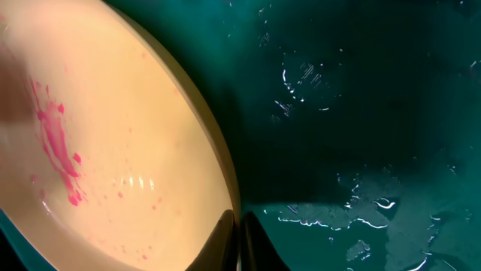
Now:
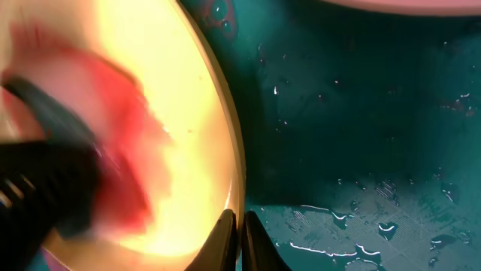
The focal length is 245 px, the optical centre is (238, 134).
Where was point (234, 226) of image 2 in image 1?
on the gripper
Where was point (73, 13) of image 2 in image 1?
out of view
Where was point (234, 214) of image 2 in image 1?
on the gripper
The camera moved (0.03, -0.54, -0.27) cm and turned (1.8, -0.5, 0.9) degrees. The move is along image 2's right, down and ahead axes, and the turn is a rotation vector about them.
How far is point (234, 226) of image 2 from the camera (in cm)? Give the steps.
In image 1: it moves with the camera, so can't triangulate
Estimated depth ≈ 8.4 cm
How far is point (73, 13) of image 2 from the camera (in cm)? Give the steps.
In image 1: out of view, so can't triangulate
Estimated depth ≈ 10.7 cm
